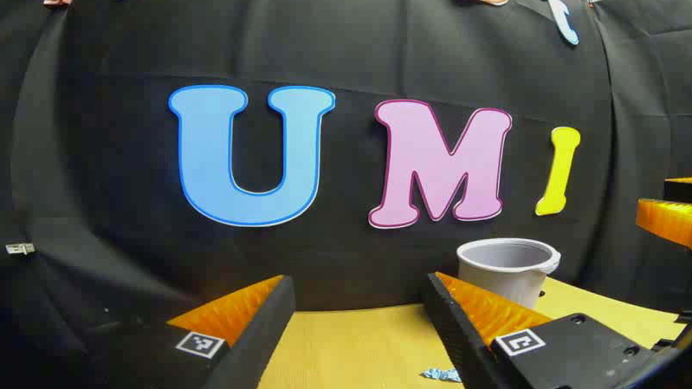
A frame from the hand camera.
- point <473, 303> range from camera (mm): 114
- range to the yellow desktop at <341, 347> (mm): 553
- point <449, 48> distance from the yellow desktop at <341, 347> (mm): 857
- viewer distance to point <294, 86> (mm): 515
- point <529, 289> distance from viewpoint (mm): 444
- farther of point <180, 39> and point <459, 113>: point <459, 113>
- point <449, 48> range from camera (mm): 565
